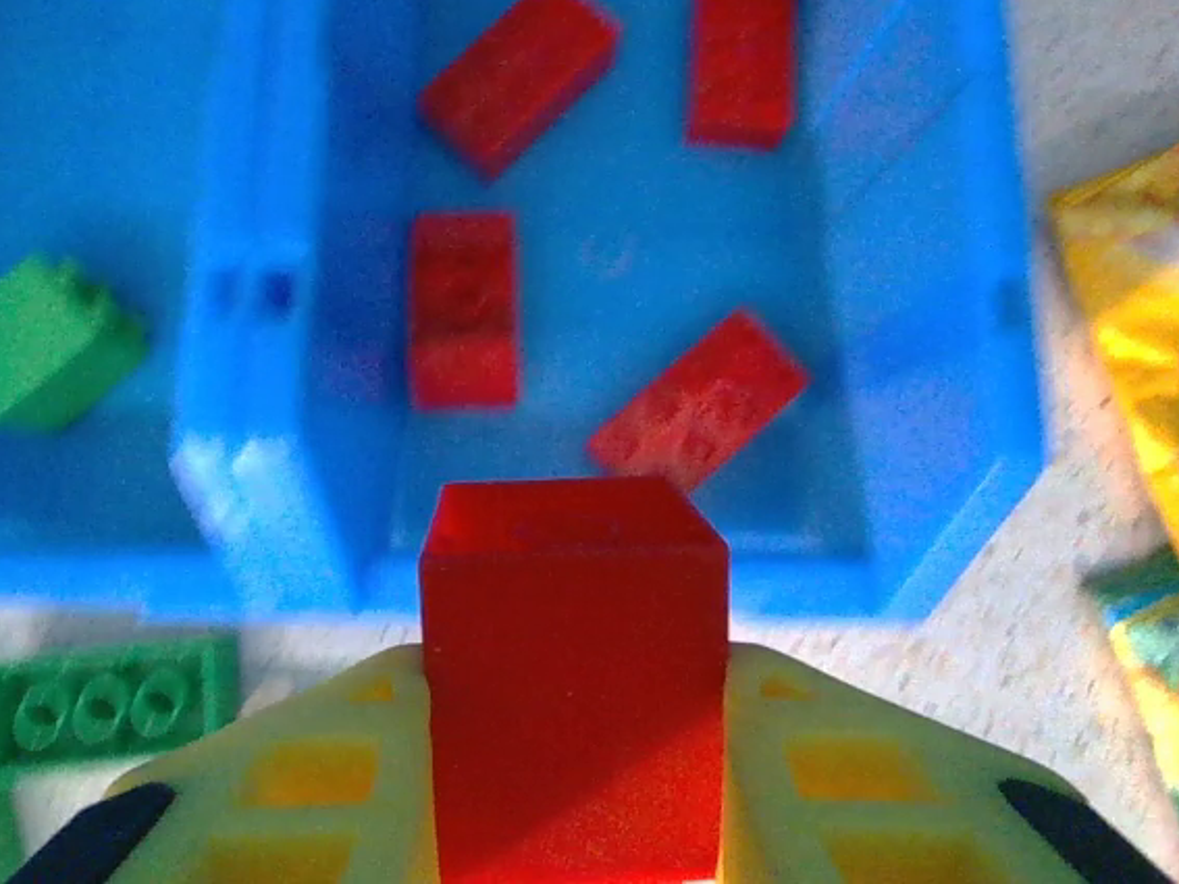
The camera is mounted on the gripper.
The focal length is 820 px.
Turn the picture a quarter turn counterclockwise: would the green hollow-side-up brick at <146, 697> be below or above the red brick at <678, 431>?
below
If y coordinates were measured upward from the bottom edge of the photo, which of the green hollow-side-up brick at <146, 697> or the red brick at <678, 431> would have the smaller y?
the green hollow-side-up brick
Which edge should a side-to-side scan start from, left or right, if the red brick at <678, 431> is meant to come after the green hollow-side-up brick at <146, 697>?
left
